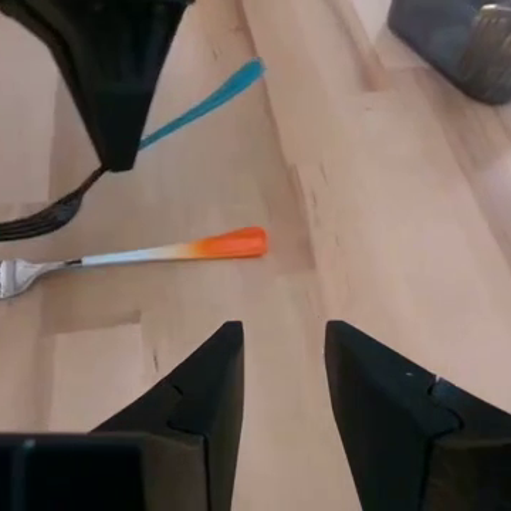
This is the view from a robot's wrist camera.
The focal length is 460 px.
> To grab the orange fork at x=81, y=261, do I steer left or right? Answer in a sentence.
The orange fork at x=81, y=261 is positioned to the gripper's left.
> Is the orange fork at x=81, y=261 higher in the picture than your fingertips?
Yes.
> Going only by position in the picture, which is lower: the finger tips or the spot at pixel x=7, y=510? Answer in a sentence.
In the picture, the spot at pixel x=7, y=510 appears lower than the finger tips.
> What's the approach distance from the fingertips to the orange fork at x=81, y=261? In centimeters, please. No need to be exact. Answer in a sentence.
The forward offset of the orange fork at x=81, y=261 from the gripper's fingertips along the gripper's pointing direction is 12 centimeters.
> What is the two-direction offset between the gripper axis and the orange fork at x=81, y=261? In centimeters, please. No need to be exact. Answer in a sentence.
To center the orange fork at x=81, y=261 on the tool axis, the gripper moves 9 centimeters left and 3 centimeters down.
